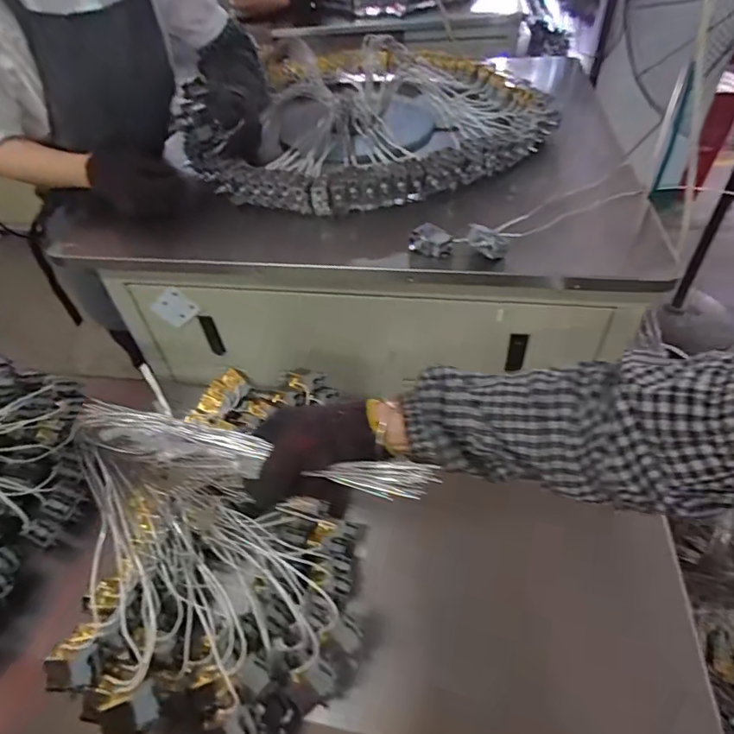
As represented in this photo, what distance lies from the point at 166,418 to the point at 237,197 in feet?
1.49

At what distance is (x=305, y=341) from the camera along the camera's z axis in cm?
82.2

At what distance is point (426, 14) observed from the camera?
1.57m

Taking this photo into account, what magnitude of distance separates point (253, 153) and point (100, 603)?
743 millimetres

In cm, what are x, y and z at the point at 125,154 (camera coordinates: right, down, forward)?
(-35.7, -31.5, 71.4)

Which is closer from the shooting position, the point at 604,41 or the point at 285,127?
the point at 285,127

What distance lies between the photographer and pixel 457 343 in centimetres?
74.8

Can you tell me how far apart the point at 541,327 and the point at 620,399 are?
0.42m

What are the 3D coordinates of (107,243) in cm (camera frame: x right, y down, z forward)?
(-40.0, -19.0, 74.5)

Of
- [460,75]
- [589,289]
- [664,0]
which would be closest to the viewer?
[589,289]

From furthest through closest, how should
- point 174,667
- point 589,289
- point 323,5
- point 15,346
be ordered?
point 15,346 > point 323,5 > point 589,289 > point 174,667

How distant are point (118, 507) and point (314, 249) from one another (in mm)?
407

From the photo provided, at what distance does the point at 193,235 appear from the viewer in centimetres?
72.8

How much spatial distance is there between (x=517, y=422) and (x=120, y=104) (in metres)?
0.82

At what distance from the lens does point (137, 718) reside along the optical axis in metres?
0.45

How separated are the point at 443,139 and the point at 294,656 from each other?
939 millimetres

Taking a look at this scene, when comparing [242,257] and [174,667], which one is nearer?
[174,667]

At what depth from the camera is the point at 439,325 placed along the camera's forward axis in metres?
0.73

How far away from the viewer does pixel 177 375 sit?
921mm

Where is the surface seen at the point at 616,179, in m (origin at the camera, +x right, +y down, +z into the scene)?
(0.406, -0.305, 0.785)

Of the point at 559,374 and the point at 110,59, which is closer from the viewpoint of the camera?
the point at 559,374

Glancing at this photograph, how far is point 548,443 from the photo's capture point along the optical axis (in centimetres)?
36.6

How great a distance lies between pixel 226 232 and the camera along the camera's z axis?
73.7cm
